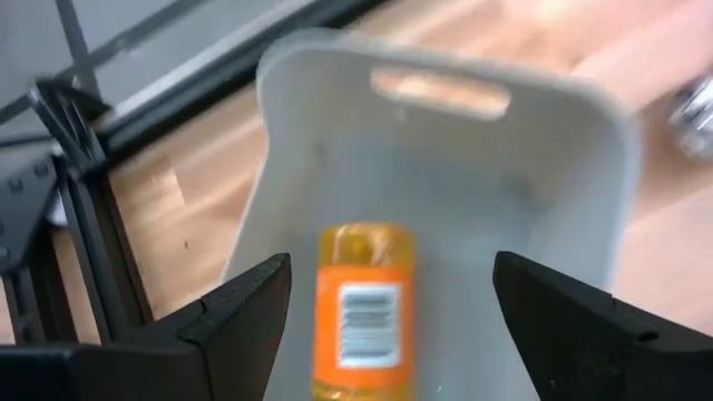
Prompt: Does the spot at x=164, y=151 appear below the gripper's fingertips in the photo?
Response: no

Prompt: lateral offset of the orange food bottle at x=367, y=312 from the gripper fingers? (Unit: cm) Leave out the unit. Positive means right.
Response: -0.7

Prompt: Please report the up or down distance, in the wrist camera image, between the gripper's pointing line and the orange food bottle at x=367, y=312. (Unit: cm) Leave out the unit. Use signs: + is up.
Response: -3.4

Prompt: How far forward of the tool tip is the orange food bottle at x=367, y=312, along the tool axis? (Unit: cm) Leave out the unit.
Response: 2.3

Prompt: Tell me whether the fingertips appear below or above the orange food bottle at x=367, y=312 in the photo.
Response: above

